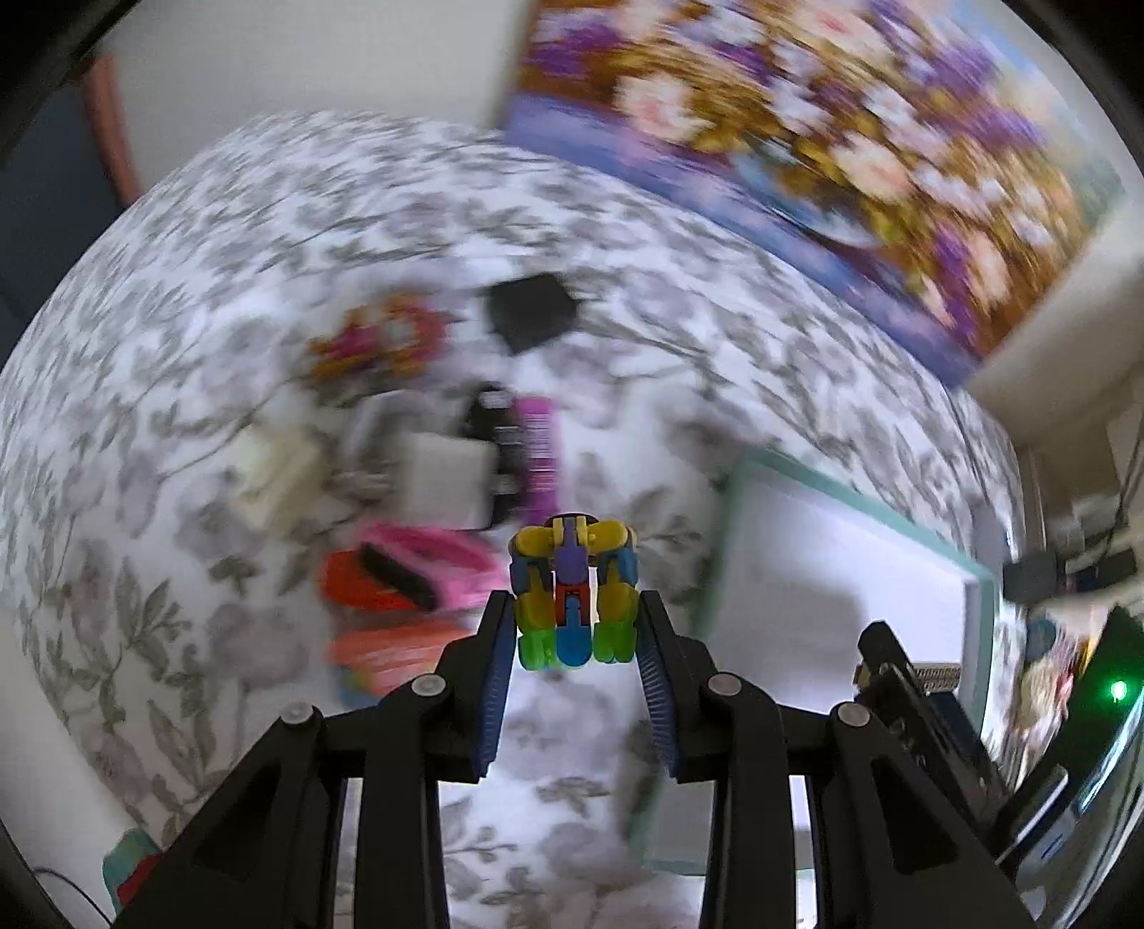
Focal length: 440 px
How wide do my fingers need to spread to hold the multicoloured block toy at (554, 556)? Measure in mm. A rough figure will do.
approximately 32 millimetres

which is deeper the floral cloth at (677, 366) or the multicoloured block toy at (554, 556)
the floral cloth

